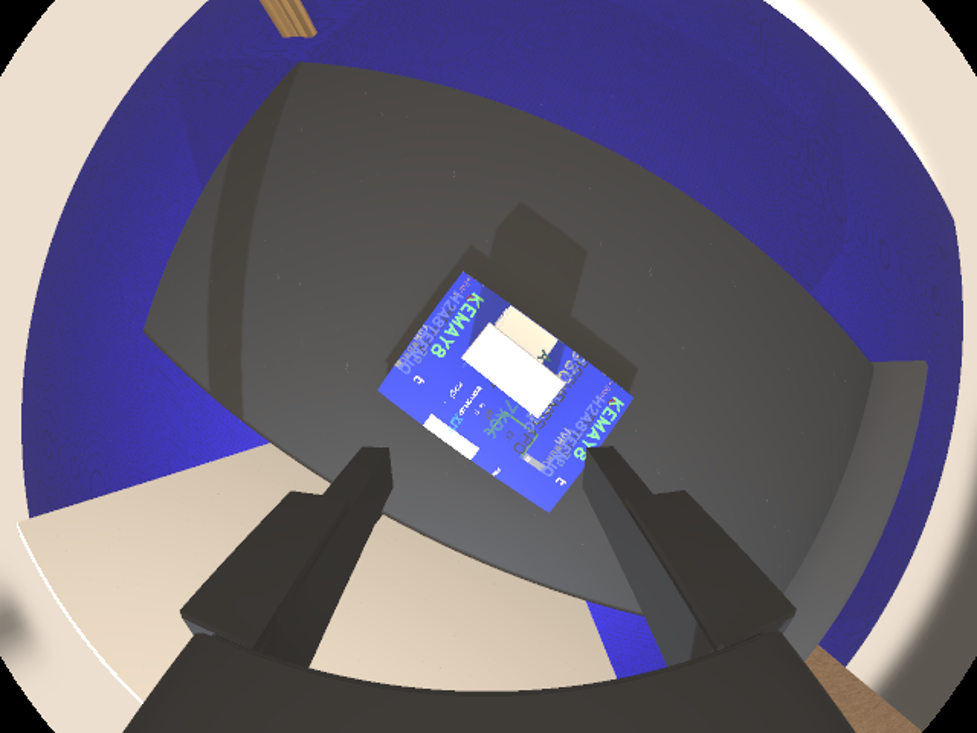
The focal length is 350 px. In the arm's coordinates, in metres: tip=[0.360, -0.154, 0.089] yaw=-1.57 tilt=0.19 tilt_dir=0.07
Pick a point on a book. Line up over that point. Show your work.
Book: at (489, 411)
Where the gripper would land: (490, 417)
Offset right in the image ~ -0.001 m
Offset up in the image ~ 0.007 m
Image right, in the arm's axes = (cos(yaw), sin(yaw)) = (cos(-1.57), sin(-1.57)) = (0.001, -1.000)
Image up, in the arm's axes = (-sin(yaw), cos(yaw)) = (1.000, 0.001)
Move = offset right * image right + offset up * image up = -0.001 * (0.001, -1.000) + 0.007 * (1.000, 0.001) = (0.007, 0.001) m
Goal = tip + move = (0.360, -0.154) + (0.007, 0.001) = (0.367, -0.153) m
Length of the move = sqrt(0.007**2 + 0.001**2) = 0.007 m
Already lined up (within 0.02 m)? 0.007 < 0.02, so yes
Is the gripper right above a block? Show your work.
Block: at (513, 370)
Where the gripper would land: (490, 417)
Offset right in the image ~ 0.019 m
Offset up in the image ~ 0.046 m
Image right, in the arm's axes = (cos(yaw), sin(yaw)) = (cos(-1.57), sin(-1.57)) = (0.001, -1.000)
Image up, in the arm's axes = (-sin(yaw), cos(yaw)) = (1.000, 0.001)
Move = offset right * image right + offset up * image up = 0.019 * (0.001, -1.000) + 0.046 * (1.000, 0.001) = (0.046, -0.019) m
Goal = tip + move = (0.360, -0.154) + (0.046, -0.019) = (0.406, -0.173) m
Length of the move = sqrt(0.046**2 + (-0.019)**2) = 0.050 m
Lined up (within 0.02 m)? 0.050 >= 0.02, so no
